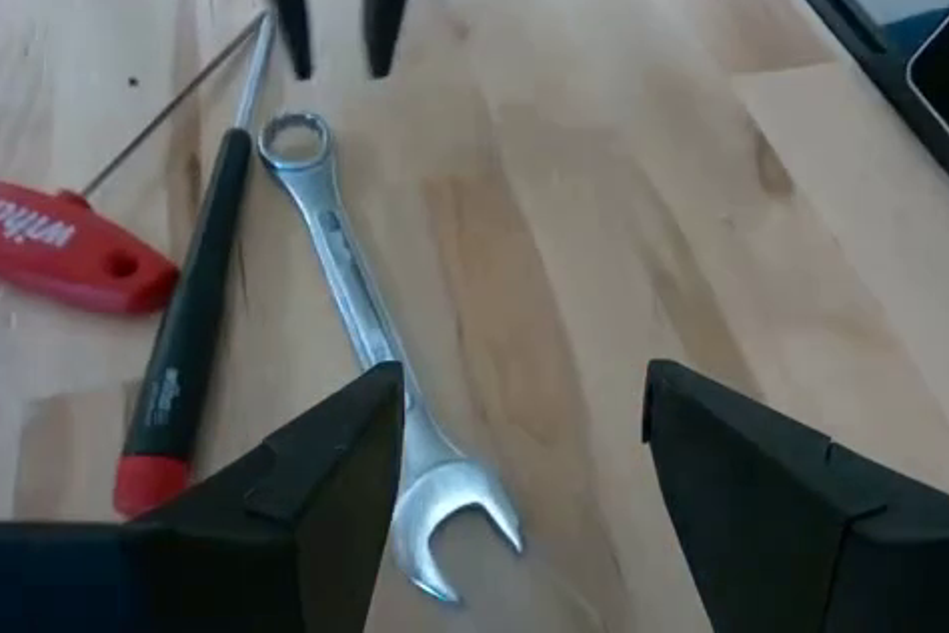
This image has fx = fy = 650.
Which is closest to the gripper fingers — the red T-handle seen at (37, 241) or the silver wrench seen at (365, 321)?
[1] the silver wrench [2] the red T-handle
1

